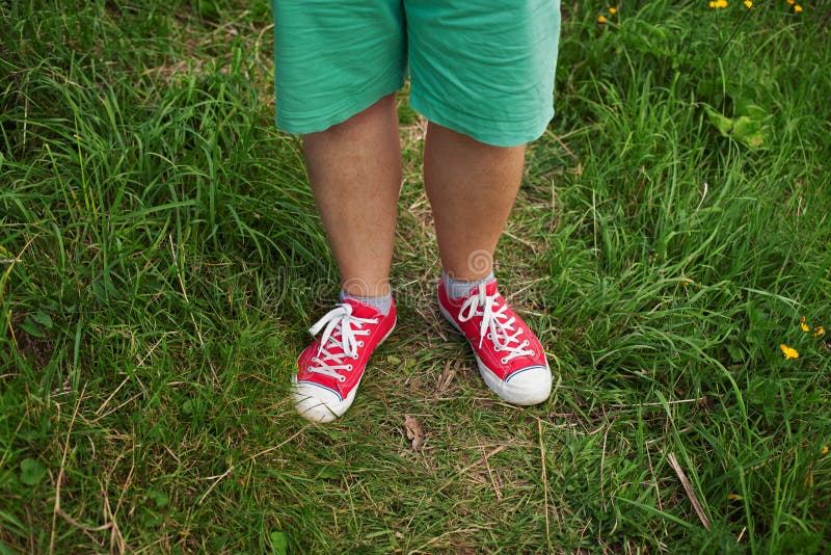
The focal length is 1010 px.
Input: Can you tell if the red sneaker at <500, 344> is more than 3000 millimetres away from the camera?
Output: Nope.
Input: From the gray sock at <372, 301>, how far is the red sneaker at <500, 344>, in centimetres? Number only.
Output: 17.0
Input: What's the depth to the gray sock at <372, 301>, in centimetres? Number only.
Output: 127.5
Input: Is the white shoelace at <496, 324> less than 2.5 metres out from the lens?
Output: Yep.
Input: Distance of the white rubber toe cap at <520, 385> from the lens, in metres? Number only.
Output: 1.259
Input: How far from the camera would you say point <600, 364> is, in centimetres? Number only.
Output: 131.5
